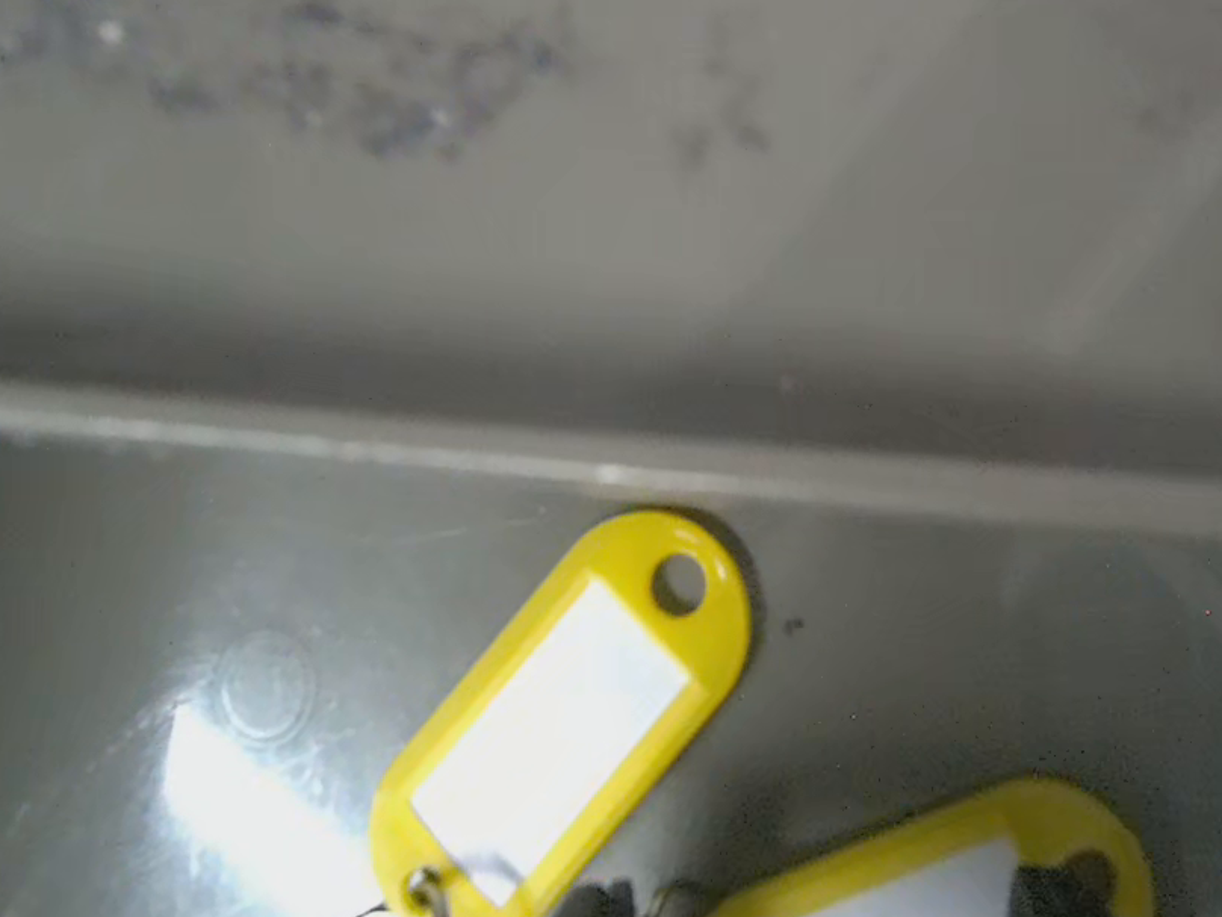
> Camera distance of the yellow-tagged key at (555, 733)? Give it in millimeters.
108 mm or so.
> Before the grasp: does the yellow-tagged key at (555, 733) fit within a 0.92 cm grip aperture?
no
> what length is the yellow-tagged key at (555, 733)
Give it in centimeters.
About 5.0 cm.
